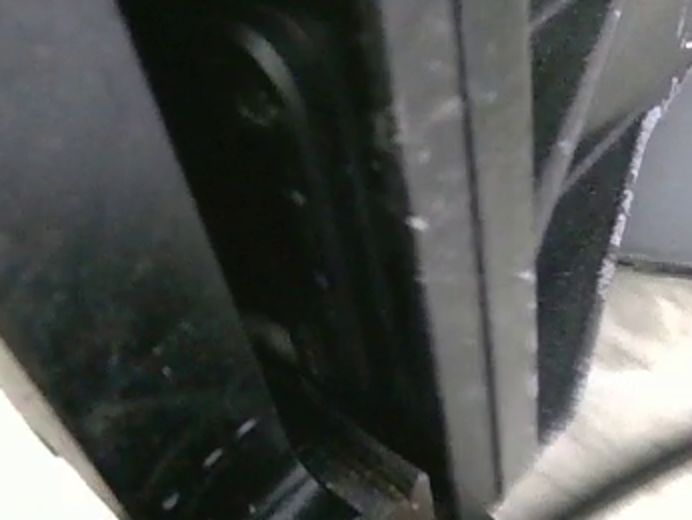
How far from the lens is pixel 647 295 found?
0.169 metres

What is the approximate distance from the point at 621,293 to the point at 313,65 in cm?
14.2

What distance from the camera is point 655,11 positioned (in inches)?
3.47

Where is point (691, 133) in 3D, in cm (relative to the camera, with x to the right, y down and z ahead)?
(5.5, -2.0, 12.4)

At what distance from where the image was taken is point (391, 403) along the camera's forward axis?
0.060 m

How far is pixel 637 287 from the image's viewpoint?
0.170 metres

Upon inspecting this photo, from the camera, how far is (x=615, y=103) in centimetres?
8.8

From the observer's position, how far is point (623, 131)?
0.095 m

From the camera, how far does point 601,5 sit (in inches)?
2.98

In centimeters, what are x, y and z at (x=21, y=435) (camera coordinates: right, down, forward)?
(-7.9, 4.3, 19.1)

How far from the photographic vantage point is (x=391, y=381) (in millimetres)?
59

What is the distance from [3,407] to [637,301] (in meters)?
0.151

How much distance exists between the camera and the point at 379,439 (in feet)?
0.211

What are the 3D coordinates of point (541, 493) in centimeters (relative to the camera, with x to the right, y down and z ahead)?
(4.5, 5.3, 17.7)
